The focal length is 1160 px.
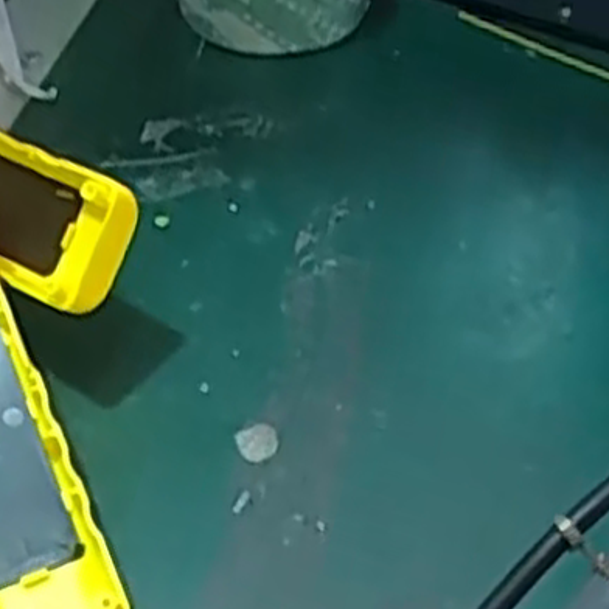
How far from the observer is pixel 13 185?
395 mm

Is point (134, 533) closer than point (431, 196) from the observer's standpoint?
Yes

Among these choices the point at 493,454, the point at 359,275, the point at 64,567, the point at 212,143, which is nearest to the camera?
the point at 64,567

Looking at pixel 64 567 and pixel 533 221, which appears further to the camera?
pixel 533 221

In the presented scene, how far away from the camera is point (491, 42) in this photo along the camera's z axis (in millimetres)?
549

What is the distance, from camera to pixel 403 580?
335 mm

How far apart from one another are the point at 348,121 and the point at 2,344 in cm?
20.4

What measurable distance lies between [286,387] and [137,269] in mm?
79

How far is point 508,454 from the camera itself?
367 mm

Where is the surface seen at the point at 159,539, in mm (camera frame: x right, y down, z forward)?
(-44, 71, 346)

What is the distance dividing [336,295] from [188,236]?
0.064m

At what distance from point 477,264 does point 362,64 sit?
14.1 cm

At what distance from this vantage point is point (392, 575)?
1.109 feet

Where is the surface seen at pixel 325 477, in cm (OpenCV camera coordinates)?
(0.7, 5.4, 36.1)

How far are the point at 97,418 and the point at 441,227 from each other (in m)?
0.152

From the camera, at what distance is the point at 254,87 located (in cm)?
52.0

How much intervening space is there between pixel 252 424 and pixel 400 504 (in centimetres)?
5.6

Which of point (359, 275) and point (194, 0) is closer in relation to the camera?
point (359, 275)

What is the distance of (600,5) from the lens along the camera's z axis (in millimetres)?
516

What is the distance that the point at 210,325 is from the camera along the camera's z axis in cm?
40.7

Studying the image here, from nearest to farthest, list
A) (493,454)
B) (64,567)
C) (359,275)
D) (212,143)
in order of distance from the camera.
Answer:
(64,567) → (493,454) → (359,275) → (212,143)

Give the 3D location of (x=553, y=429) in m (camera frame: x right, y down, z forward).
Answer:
(0.081, 0.041, 0.375)

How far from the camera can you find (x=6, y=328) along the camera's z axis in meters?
0.351
